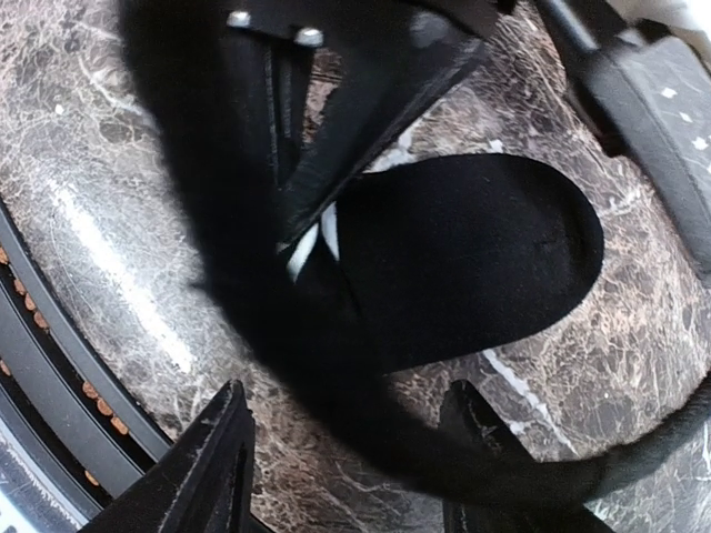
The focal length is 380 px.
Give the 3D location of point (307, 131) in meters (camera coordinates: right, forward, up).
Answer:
(-0.014, 0.134, 0.050)

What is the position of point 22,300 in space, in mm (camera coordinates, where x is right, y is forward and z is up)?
(-126, 112, -13)

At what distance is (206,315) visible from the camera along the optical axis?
0.409 feet

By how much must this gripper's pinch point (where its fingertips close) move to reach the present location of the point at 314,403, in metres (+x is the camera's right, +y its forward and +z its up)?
(-0.012, 0.049, -0.019)

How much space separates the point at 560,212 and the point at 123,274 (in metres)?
0.183

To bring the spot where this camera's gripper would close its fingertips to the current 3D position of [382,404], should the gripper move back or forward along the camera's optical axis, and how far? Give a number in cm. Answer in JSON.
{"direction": "forward", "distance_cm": 5.4}

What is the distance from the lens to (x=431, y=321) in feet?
0.459

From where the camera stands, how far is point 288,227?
11.0 cm

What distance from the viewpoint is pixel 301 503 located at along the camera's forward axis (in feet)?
0.414

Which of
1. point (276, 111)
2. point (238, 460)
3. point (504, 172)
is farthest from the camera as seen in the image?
point (504, 172)

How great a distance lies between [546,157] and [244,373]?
6.25 inches

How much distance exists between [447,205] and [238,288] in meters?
0.084

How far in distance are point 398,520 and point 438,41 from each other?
16.2 cm

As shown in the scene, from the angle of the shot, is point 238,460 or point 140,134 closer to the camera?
point 238,460

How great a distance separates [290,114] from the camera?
4.11 inches

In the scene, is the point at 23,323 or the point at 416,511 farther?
the point at 416,511

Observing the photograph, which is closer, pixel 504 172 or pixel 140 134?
pixel 140 134

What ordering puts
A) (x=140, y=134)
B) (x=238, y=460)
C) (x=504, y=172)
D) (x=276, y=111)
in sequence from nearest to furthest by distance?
(x=238, y=460), (x=276, y=111), (x=140, y=134), (x=504, y=172)

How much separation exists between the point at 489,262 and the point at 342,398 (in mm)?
78

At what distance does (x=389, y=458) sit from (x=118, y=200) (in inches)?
5.52

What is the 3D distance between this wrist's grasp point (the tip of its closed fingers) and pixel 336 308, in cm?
5.5

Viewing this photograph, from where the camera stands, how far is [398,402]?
0.136 meters

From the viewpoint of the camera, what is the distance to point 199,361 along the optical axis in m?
0.123

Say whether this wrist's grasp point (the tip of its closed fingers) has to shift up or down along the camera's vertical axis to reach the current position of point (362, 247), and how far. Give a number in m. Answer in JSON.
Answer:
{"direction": "up", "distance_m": 0.037}

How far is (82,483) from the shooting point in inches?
4.33

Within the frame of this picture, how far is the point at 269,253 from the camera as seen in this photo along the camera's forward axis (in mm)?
130

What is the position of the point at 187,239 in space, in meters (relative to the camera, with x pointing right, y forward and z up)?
(-0.055, 0.125, 0.010)
